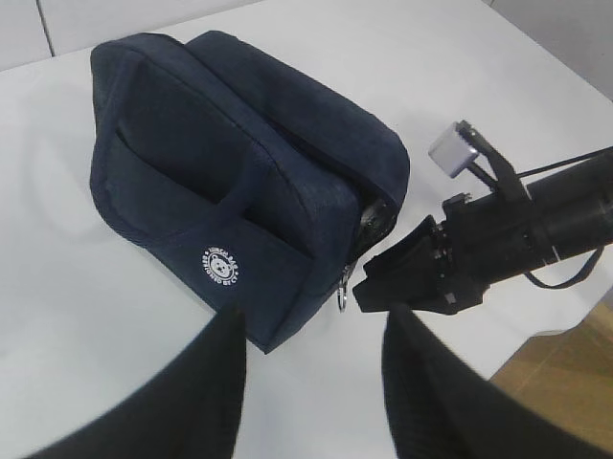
gripper tip distance to the navy lunch bag located at x=220, y=163: 8.1 inches.
